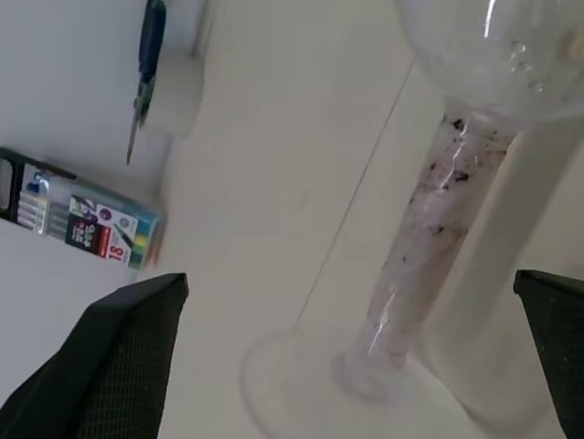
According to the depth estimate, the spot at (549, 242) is 12.6 cm from the camera.
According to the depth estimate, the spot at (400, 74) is 20.9 cm from the camera.
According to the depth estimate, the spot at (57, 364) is 6.4 cm from the camera.
